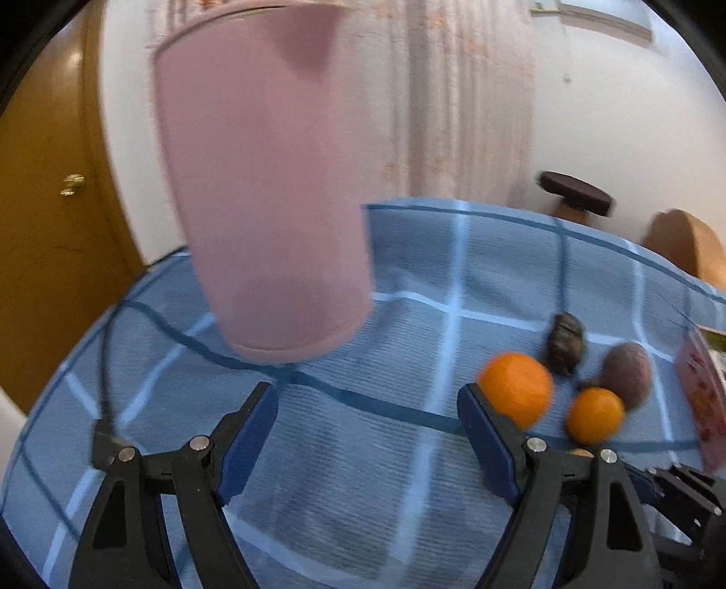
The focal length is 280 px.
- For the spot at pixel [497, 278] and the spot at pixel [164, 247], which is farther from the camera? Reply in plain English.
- Ranking the spot at pixel [497, 278] and the spot at pixel [164, 247] by depth, the farther comes out as the spot at pixel [164, 247].
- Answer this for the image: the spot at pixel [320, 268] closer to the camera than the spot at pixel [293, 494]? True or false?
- false
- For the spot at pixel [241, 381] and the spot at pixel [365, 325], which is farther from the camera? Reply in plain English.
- Out of the spot at pixel [241, 381] and the spot at pixel [365, 325], the one further from the camera is the spot at pixel [365, 325].
